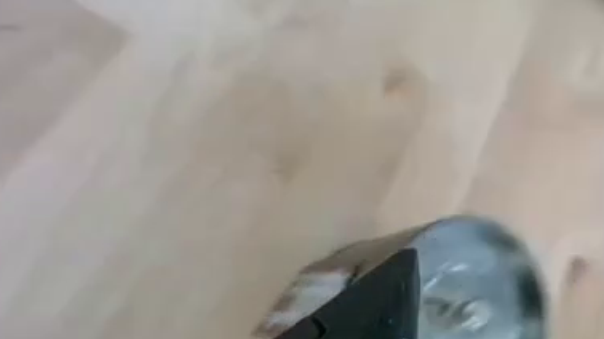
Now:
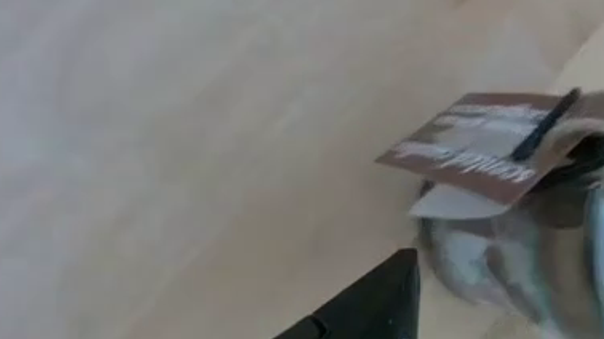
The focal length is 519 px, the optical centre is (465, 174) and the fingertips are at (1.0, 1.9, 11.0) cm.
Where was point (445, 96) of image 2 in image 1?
[295, 253]
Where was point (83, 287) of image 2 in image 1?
out of view
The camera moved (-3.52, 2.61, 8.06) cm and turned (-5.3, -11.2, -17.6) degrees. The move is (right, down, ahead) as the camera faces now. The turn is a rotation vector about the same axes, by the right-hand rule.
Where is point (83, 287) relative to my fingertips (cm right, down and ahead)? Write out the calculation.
Match in image 1: out of view, so can't triangulate
Estimated depth ~ 13.9 cm
Right of the camera ~ -10.4 cm
Down from the camera ~ 3.0 cm
From the fingertips = (right, down, depth) - fingertips = (-10.4, 3.0, 13.9) - (1.0, 1.9, 11.0) = (-11.4, 1.1, 2.9) cm
Would the fingertips close on that exact spot? no
